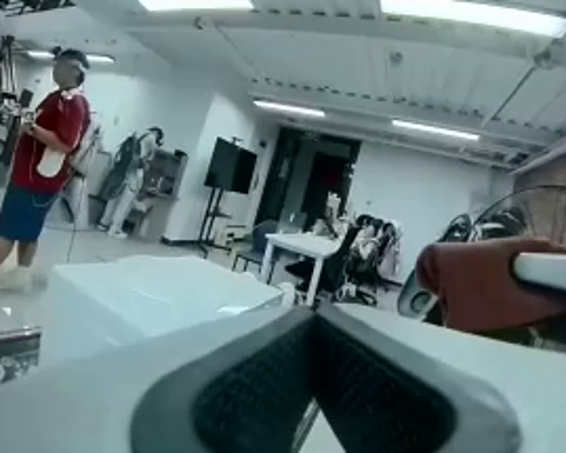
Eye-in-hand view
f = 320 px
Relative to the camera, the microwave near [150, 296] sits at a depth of 2 ft.
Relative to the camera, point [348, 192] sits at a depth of 15 ft.
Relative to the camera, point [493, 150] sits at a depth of 13 ft.
